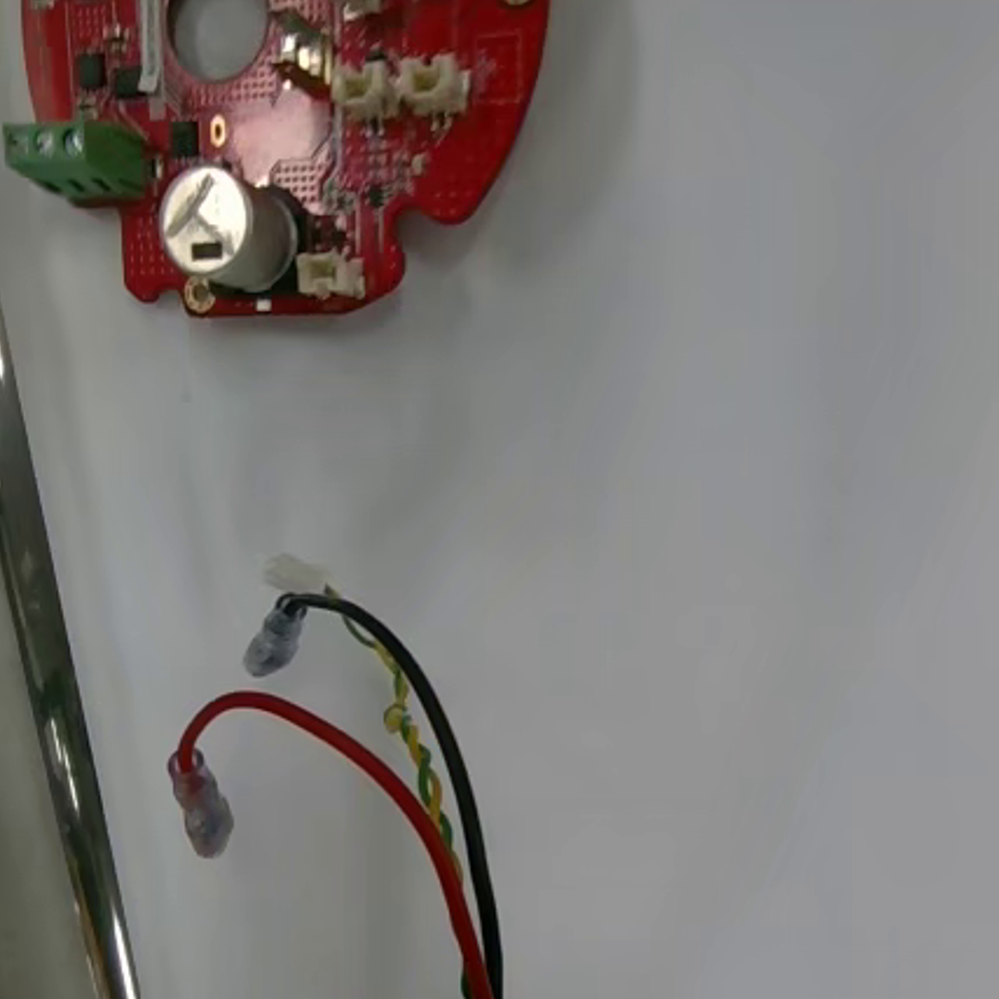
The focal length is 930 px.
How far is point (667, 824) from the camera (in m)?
0.173
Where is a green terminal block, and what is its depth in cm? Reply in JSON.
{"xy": [76, 162], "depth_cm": 14.1}
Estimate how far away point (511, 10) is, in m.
0.133
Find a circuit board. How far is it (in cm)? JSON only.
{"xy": [391, 47], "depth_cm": 13.8}
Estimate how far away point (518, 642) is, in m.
0.168
